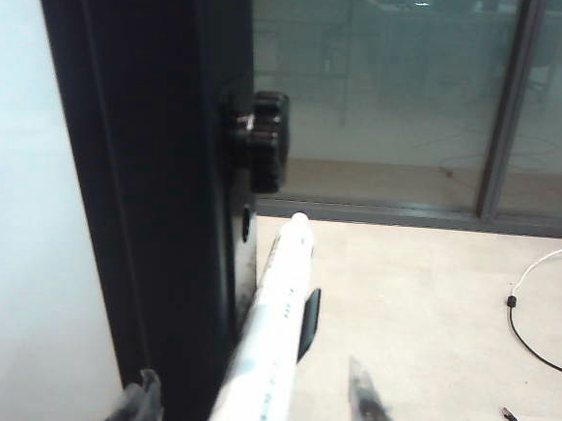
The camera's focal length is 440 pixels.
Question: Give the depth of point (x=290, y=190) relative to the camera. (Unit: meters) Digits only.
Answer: 1.909

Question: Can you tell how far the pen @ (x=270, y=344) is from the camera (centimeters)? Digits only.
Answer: 10.1

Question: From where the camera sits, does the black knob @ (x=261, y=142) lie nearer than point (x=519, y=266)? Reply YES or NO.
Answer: YES

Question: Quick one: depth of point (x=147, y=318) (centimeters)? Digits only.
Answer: 10.1

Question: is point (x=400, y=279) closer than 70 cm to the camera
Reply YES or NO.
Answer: NO

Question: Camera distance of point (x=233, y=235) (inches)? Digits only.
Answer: 3.8

